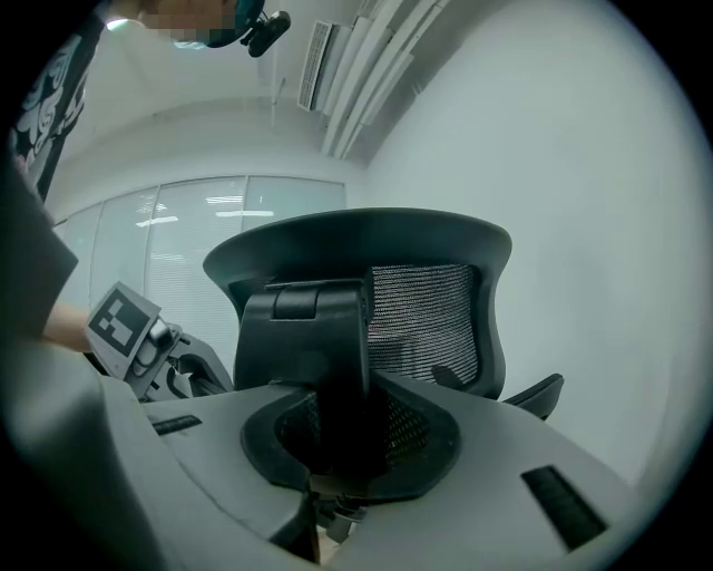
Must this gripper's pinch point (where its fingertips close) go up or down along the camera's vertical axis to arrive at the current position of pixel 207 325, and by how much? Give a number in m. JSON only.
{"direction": "down", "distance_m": 0.321}

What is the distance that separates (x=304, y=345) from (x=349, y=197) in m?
1.999

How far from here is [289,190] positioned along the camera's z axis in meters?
1.569

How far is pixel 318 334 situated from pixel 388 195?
5.519ft

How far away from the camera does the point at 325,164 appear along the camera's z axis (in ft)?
5.607

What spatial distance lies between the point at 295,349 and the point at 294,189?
1.942 m

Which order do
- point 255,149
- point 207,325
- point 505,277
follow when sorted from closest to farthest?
point 505,277 < point 207,325 < point 255,149

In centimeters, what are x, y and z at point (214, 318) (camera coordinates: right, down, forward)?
(-130.5, 31.1, 125.8)

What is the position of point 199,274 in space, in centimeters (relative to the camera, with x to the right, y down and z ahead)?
(-145.5, -8.9, 122.6)

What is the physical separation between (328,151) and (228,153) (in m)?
1.137

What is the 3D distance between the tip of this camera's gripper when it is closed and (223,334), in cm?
173.8

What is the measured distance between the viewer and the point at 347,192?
70.59 inches

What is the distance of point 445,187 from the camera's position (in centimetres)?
88.2

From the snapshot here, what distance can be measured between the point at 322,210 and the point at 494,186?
1.527 m

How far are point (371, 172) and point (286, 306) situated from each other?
2162 millimetres

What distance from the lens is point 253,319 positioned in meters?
0.087

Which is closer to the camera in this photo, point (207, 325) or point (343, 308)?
point (343, 308)

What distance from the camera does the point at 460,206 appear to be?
2.629 ft

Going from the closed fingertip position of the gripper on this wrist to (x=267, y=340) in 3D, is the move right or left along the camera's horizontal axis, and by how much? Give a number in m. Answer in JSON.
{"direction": "left", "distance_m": 0.041}

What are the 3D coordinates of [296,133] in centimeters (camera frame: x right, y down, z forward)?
(-72.8, -183.7, 157.1)

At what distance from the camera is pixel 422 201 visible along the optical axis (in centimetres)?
108.1

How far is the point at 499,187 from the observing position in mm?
576

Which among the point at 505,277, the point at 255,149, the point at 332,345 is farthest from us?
the point at 255,149

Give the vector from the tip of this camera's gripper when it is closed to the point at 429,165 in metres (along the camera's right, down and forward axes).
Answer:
(0.508, -0.874, 0.862)

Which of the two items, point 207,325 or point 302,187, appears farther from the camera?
point 302,187

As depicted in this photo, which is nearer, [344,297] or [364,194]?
[344,297]

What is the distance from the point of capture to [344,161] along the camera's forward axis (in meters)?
1.792
